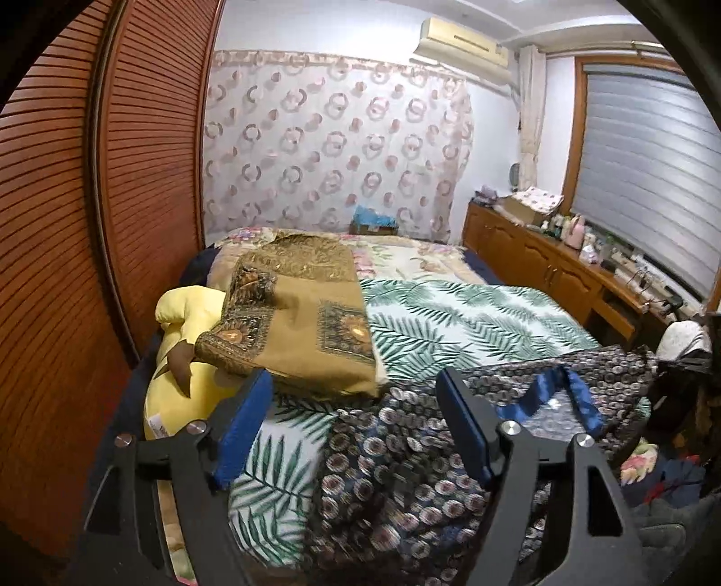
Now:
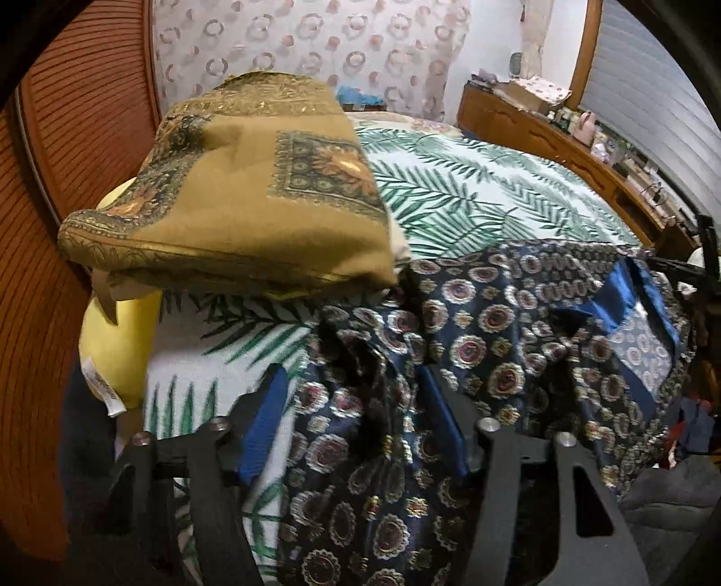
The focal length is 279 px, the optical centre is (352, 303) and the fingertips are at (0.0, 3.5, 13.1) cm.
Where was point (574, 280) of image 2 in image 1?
[499, 391]
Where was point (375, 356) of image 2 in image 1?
[358, 442]
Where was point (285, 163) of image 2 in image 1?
[324, 329]
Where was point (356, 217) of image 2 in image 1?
[359, 364]
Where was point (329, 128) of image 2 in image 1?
[347, 295]
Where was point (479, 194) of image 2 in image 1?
[444, 336]
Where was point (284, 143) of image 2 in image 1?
[323, 315]
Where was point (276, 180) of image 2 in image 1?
[320, 341]
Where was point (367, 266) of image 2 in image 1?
[362, 388]
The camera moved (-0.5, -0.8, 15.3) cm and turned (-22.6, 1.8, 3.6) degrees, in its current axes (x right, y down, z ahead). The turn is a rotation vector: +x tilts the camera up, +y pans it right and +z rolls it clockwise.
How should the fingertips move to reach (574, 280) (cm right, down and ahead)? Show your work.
Match in image 1: (499, 391)
Lens distortion: too large to triangulate
Depth by eye ≈ 17.5 cm
Right of the camera ≈ 18.3 cm
Down from the camera ≈ -1.9 cm
Offset = (right, down, depth) - fingertips = (18.3, -1.9, 17.5) - (0.0, 3.5, 13.1) = (18.3, -5.4, 4.4) cm
Would closing now pinch that exact spot? no
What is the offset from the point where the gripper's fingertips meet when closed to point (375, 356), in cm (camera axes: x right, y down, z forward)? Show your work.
Match in image 1: (358, 442)
Lens distortion: too large to triangulate
Depth by eye ≈ 12.2 cm
Right of the camera = (x - centre x) * depth / focal length = (375 - 352) * 12.2 / 279 = 1.0 cm
Down from the camera = (y - centre y) * depth / focal length = (356 - 303) * 12.2 / 279 = 2.3 cm
Offset = (right, down, depth) - fingertips = (1.0, 2.3, 12.2) - (0.0, 3.5, 13.1) = (1.0, -1.2, -0.9) cm
Would closing now pinch that exact spot? maybe
